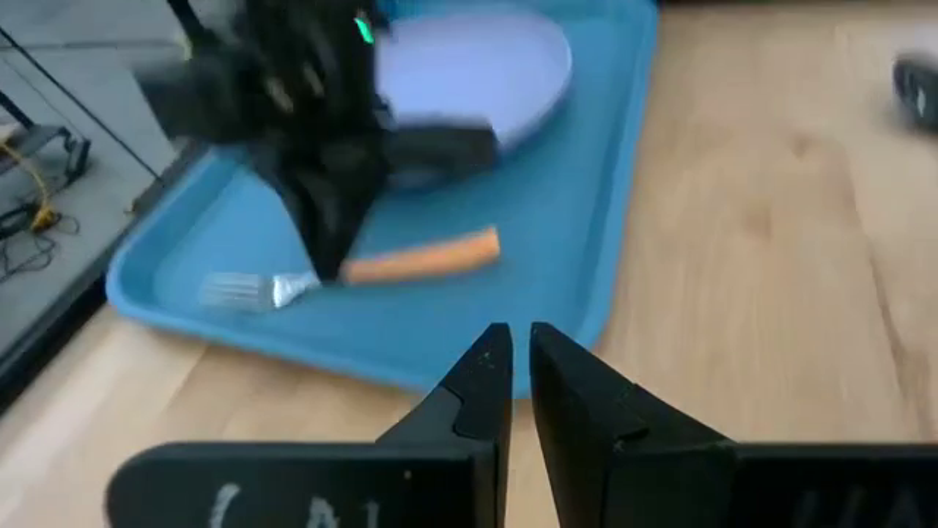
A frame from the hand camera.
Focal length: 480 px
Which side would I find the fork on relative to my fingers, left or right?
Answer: My answer: left.
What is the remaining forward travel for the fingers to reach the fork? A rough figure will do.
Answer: Around 212 mm to go.
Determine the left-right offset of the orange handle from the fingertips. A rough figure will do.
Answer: Should be 25 mm left.
